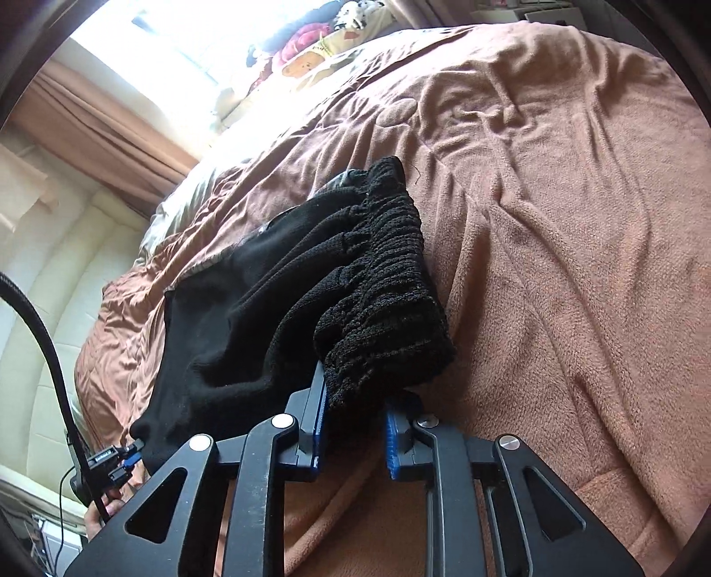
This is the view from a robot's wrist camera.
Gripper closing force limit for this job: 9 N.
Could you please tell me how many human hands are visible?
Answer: One human hand is visible, at the lower left.
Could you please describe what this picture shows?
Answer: A gripper's two jaws are at a black garment with a gathered, stretchy band, which lies on a bed covered with a brownish-pink blanket.
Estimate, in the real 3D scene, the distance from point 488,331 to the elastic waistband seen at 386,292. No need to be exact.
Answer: Roughly 64mm.
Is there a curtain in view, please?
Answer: Yes, there is.
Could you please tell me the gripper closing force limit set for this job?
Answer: 9 N
